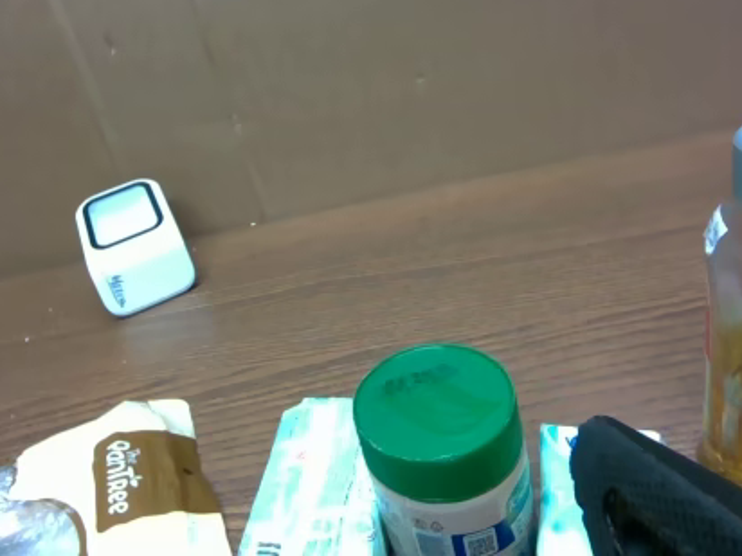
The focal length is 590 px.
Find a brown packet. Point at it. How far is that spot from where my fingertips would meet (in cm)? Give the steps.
Where the fingertips would meet: pixel (292, 444), depth ≈ 9.5 cm
Brown packet: pixel (116, 468), depth ≈ 33.1 cm
Forward = object depth − fingertip depth = 33.1 − 9.5 = 23.6 cm
Right of the fingertips ≈ -10.1 cm
Down from the fingertips ≈ 10.2 cm
Distance = √(forward² + right² + down²) = √(23.6² + (-10.1)² + 10.2²) = 27.6 cm
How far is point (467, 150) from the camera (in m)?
0.590
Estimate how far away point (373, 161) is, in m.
0.611
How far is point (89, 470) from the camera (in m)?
0.336
